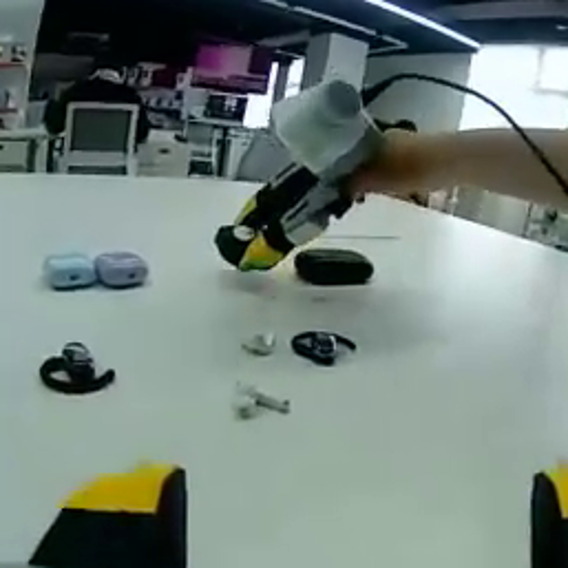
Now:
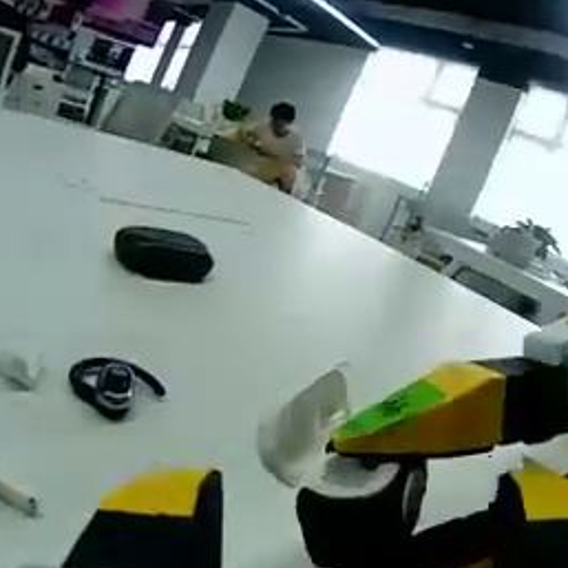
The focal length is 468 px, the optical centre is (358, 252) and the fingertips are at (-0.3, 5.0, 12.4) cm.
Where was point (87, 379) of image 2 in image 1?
[304, 343]
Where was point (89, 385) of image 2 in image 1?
[307, 346]
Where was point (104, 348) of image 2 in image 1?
[310, 326]
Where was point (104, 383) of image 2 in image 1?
[316, 344]
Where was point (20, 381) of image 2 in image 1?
[260, 350]
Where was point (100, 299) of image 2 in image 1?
[297, 301]
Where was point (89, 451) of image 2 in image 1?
[315, 380]
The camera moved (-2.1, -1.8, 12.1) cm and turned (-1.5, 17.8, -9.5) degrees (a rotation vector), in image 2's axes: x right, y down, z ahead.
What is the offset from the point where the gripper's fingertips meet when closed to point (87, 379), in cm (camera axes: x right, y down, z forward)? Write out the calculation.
In image 1: (304, 343)
Lens distortion: too large to triangulate
Estimated depth ≈ 18.7 cm
Right of the camera ≈ -12.7 cm
Down from the camera ≈ 5.9 cm
From the fingertips = (right, down, depth) - fingertips = (-12.7, 5.9, 18.7) - (-0.3, 5.0, 12.4) = (-12.4, 0.9, 6.3) cm
Between the fingers? no
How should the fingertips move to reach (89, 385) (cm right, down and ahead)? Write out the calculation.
In image 1: (307, 346)
Lens distortion: too large to triangulate
Estimated depth ≈ 18.4 cm
Right of the camera ≈ -12.4 cm
Down from the camera ≈ 6.1 cm
From the fingertips = (right, down, depth) - fingertips = (-12.4, 6.1, 18.4) - (-0.3, 5.0, 12.4) = (-12.1, 1.1, 6.0) cm
Between the fingers? no
